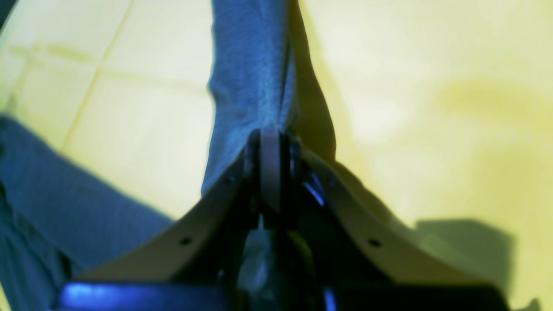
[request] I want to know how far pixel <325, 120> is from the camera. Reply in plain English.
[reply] Roughly 16.7 centimeters from the viewpoint.
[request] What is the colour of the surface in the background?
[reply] Pale yellow or cream
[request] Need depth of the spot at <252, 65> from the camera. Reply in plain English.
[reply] Estimated at 17.5 centimeters.
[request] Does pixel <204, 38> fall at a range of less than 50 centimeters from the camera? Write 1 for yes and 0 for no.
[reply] 1
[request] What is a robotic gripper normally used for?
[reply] It is normally used for grasping and moving objects.
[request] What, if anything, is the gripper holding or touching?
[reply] The gripper appears to be holding a piece of dark blue fabric.
